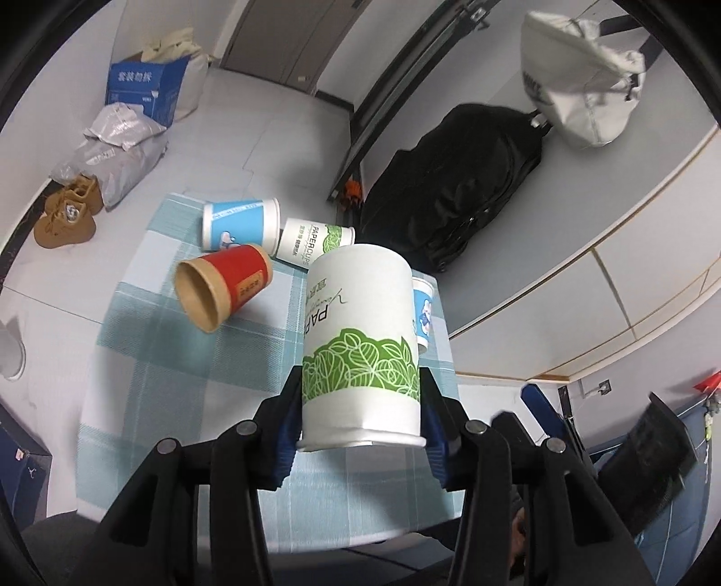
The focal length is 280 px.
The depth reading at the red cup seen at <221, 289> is 20 centimeters.
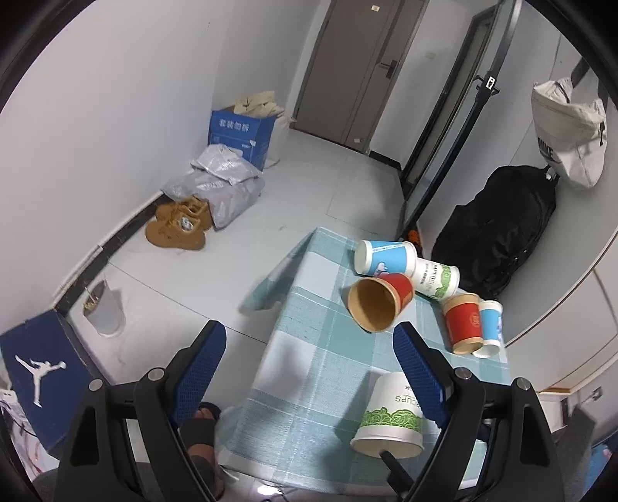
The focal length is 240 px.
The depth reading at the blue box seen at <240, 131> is 99 centimeters.
